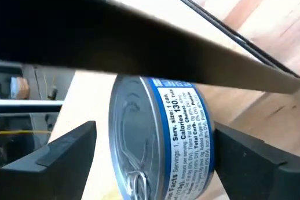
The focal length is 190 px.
Query: Whether the lid at (131,142) is to the gripper's right.
[A] No
[B] Yes
Result: [A] No
Query: How close are the fingertips to the silver-blue tin at (160,135), distance-wise?
[A] 21 millimeters
[B] 11 millimeters
Result: [A] 21 millimeters
Query: Could you estimate how far the lid at (131,142) is from the camera?
[A] 59 millimeters
[B] 115 millimeters
[C] 222 millimeters
Result: [B] 115 millimeters
Query: which way in the cam pic up or down so the jaws face the lid at (131,142)
[A] down
[B] up
Result: [A] down
